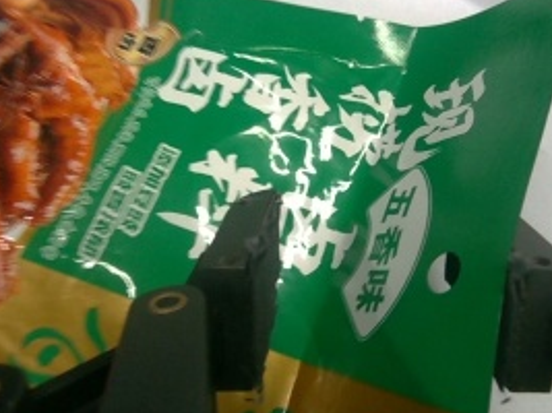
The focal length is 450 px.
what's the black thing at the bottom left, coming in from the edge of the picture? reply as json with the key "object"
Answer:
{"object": "gripper finger"}
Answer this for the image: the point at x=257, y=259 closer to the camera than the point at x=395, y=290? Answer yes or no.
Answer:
yes
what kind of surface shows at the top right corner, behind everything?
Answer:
a plain whitish surface
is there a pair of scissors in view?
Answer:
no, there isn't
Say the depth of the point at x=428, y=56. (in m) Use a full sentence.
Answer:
The point at x=428, y=56 has a depth from the camera of 0.130 m.
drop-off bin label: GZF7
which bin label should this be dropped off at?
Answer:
it should go to the bin labelled GZF7.
